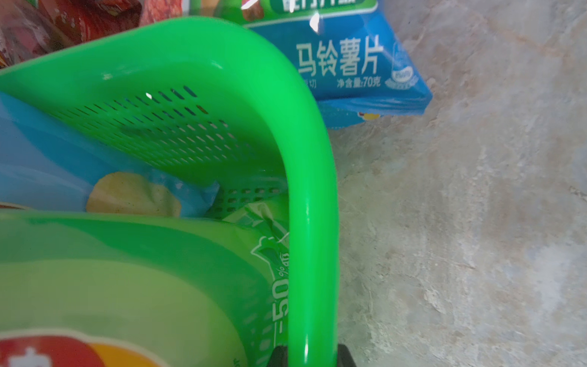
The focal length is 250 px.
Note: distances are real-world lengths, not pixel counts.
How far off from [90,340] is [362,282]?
0.137 metres

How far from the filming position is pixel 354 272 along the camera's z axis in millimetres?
162

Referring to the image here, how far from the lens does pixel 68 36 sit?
193 mm

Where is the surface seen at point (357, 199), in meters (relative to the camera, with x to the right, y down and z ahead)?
(0.043, 0.011, 0.167)

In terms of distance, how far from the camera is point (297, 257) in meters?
0.071

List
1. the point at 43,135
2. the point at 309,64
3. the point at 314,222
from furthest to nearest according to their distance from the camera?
the point at 43,135
the point at 309,64
the point at 314,222

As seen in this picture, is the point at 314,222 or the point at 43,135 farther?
the point at 43,135

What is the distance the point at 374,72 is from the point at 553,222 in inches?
4.80

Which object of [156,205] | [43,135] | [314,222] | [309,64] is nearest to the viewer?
[314,222]

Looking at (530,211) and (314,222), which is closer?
(314,222)

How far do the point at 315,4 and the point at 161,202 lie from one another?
0.147 m

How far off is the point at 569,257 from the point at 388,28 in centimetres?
14.2

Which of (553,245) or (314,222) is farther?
(553,245)

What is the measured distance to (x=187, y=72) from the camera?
10.5 cm

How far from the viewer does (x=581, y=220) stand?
120 mm

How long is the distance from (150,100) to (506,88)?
0.187m

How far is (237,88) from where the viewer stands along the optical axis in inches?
3.70

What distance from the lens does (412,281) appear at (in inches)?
5.80

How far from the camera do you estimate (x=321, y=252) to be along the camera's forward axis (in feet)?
0.230

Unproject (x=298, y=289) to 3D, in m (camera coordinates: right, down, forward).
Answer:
(0.002, 0.028, 0.069)

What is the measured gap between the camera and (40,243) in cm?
8.4

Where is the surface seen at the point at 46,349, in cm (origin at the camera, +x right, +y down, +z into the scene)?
(-6.3, 4.0, 6.5)
